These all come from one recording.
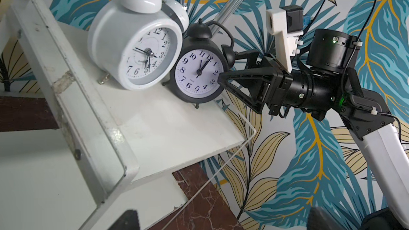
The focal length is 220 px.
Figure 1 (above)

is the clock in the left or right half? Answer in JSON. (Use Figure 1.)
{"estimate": "left"}
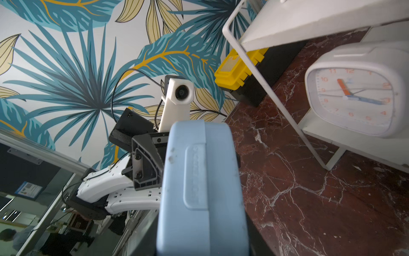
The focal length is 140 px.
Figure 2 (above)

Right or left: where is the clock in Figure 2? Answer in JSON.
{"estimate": "right"}
